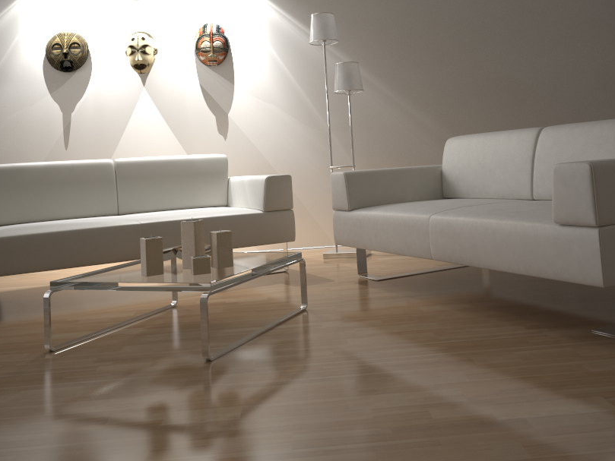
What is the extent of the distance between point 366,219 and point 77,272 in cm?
232

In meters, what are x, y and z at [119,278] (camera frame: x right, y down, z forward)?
(-0.69, 0.17, 2.55)

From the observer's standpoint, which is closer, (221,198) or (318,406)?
(318,406)

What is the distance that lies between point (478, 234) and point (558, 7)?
326 cm

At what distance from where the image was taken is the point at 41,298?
3.77 m

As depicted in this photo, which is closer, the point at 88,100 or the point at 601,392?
the point at 601,392

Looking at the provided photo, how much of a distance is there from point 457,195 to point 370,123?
1.60m

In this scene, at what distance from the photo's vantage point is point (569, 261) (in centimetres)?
219

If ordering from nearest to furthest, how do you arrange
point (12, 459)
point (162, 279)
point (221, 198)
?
1. point (12, 459)
2. point (162, 279)
3. point (221, 198)

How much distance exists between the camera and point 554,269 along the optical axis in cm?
225

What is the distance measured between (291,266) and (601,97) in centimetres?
281

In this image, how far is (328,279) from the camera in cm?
374

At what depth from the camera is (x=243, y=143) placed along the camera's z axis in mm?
5047

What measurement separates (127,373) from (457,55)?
372 centimetres

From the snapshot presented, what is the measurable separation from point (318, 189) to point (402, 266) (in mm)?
1291

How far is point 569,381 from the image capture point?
1.87 m

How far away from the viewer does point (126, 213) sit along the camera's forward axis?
4126 mm

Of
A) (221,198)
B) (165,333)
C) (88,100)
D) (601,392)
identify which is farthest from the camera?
(88,100)

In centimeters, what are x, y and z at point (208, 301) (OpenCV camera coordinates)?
(-47, 33, 335)

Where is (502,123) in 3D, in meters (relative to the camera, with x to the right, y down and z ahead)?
(1.52, -0.82, 5.06)

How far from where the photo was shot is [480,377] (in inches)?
76.9

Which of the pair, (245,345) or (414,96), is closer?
(245,345)

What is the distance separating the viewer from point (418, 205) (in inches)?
126
